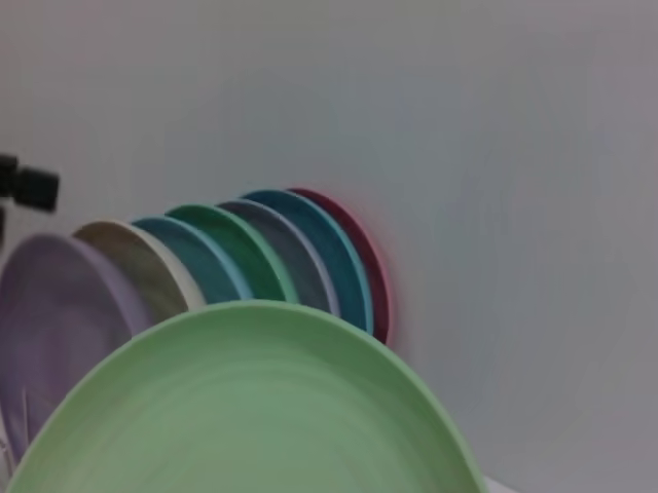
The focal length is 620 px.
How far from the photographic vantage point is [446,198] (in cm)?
43.5

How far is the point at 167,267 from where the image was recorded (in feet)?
1.184

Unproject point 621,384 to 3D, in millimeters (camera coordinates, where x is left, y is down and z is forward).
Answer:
(-177, 85, 390)

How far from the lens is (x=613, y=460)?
1.318ft

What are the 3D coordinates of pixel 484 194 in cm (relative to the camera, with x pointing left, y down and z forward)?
(-10.0, -3.6, 41.8)

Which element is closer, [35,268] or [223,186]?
[35,268]

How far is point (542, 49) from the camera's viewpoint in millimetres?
373

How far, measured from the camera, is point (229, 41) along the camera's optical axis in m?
0.518

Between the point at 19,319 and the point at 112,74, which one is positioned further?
the point at 112,74

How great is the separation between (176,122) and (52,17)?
0.202 m

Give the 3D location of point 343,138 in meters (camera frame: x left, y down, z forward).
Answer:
(-0.006, -0.084, 0.474)

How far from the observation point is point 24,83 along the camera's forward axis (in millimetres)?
708

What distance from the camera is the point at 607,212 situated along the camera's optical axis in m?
0.378

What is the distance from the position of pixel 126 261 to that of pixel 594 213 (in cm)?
28.6

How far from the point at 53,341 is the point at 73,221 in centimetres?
32.6

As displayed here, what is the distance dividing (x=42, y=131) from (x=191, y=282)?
43.9 cm

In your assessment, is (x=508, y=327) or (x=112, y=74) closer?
(x=508, y=327)

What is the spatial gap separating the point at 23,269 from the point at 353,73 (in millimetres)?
262

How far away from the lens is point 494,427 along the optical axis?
44.7cm

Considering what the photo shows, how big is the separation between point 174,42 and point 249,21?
0.310 ft

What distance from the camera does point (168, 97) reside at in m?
0.579
